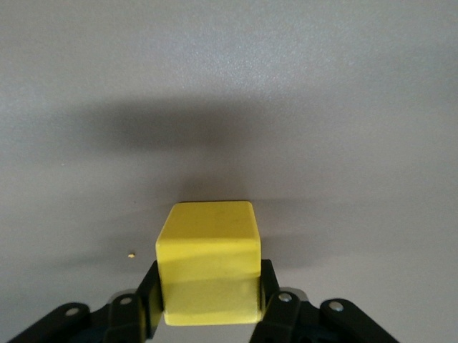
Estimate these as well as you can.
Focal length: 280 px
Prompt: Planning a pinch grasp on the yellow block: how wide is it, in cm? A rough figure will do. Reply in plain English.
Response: I'd say 5 centimeters.

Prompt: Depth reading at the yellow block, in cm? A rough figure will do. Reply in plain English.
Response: Its depth is about 13 centimeters.

